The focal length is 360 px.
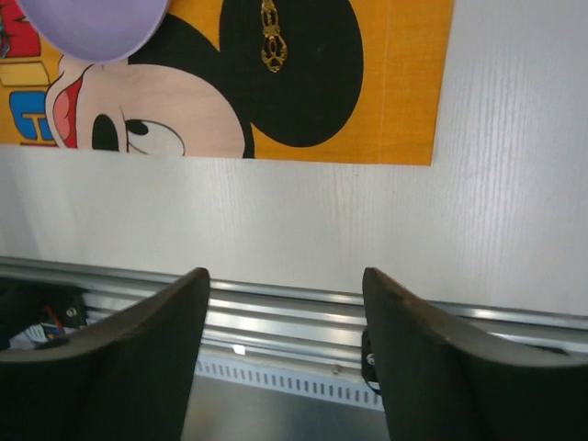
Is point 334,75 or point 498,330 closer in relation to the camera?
point 334,75

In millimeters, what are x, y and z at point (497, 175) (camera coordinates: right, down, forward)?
(176, -41, 309)

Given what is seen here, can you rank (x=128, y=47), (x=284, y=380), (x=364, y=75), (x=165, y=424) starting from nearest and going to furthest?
(x=165, y=424) → (x=364, y=75) → (x=128, y=47) → (x=284, y=380)

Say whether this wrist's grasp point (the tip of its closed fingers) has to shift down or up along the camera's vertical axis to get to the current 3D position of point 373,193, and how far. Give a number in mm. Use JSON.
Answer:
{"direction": "up", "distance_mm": 49}

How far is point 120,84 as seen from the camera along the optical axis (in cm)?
38.6

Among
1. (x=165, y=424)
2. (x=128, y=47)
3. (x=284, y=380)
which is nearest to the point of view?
(x=165, y=424)

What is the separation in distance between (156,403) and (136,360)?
0.020 metres

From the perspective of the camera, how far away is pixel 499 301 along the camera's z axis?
0.347m

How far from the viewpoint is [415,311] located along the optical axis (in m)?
0.097

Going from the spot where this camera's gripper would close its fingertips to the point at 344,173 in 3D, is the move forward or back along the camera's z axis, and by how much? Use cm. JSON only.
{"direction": "forward", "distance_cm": 19.9}

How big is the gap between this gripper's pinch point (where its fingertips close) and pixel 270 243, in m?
0.253

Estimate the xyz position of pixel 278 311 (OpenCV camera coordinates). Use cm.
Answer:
(-1.8, 10.5, 43.0)

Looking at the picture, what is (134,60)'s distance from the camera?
37.0cm

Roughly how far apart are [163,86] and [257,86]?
105 millimetres

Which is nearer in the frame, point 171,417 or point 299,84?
point 171,417

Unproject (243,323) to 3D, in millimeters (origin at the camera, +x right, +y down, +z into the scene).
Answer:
(-63, 126, 451)

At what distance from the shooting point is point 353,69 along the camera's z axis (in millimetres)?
312

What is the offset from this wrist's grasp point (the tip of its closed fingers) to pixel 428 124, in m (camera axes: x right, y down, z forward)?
(0.120, -0.106, 0.160)

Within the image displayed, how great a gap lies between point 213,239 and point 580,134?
361mm

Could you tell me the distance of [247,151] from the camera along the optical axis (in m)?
0.369

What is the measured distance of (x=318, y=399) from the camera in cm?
45.4

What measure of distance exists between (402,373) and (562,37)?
29.7cm

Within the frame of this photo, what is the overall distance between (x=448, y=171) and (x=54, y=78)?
0.439m

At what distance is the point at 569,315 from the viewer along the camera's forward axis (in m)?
0.333

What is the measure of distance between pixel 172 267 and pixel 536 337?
1.341 ft

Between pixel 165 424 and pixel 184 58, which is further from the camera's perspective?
pixel 184 58

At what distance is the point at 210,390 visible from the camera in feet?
1.672
